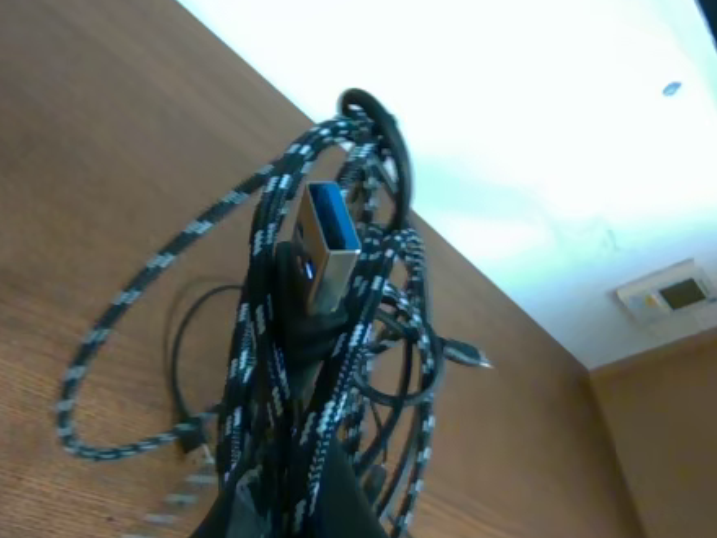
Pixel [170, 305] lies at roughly 35 centimeters from the camera.
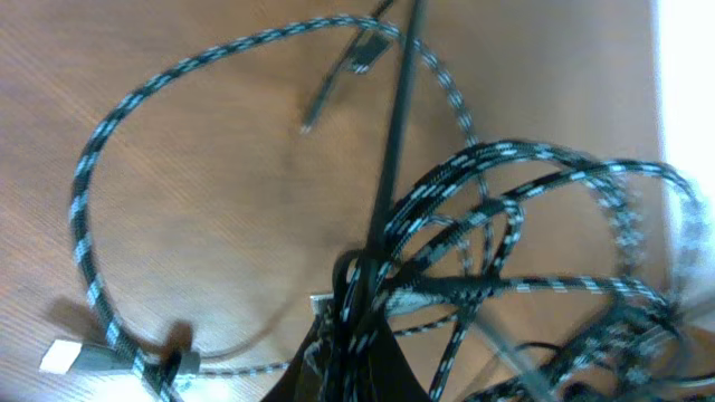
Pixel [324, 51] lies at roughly 24 centimeters from the camera.
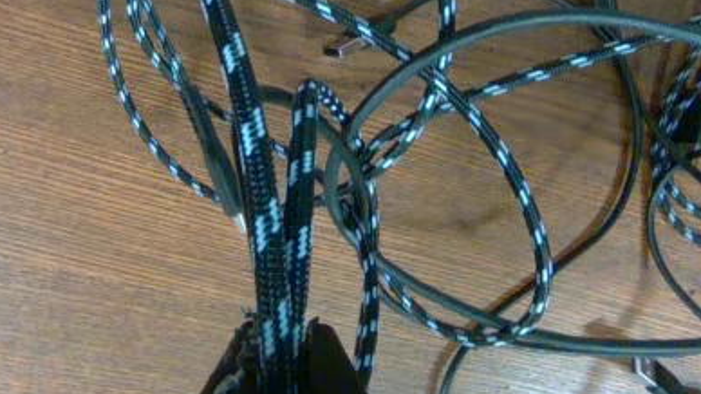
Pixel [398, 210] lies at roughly 26 centimeters from the camera.
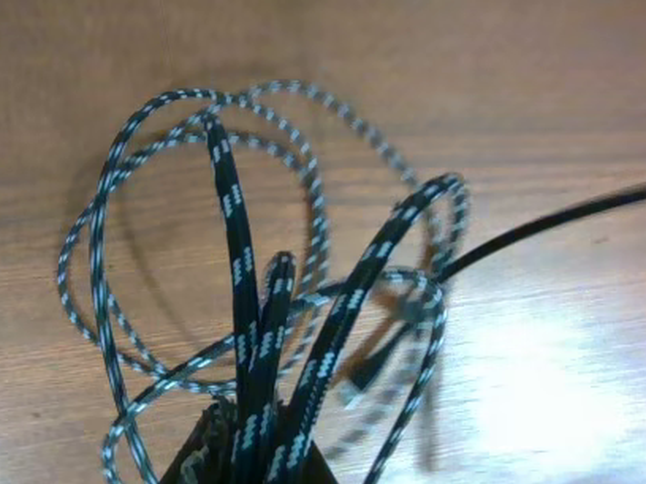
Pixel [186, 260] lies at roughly 28 centimeters from the camera.
